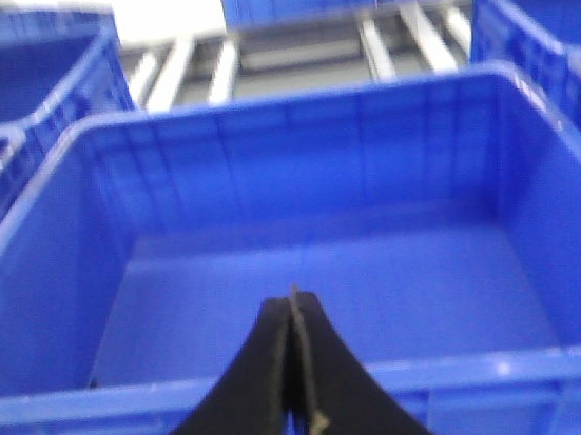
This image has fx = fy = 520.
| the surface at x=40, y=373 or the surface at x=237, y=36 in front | The surface at x=40, y=373. |
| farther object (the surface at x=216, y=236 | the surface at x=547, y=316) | The surface at x=216, y=236. |
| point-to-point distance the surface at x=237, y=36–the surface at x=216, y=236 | 67.5 cm. |
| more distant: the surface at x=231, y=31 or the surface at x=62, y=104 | The surface at x=231, y=31. |
